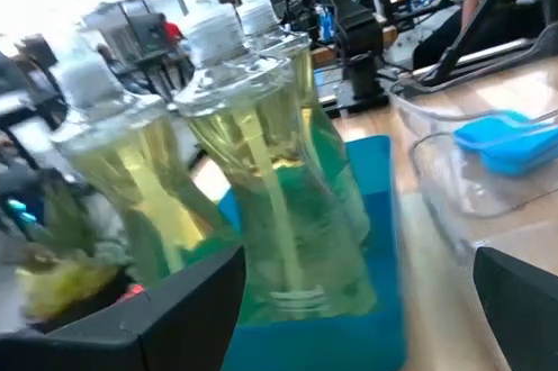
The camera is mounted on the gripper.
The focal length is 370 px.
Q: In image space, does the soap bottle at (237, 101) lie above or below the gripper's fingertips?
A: In the camera image, the soap bottle at (237, 101) is above the gripper's fingertips.
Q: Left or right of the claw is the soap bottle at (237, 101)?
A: Hmm, left.
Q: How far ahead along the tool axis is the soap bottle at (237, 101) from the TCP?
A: 3.0 inches or so.
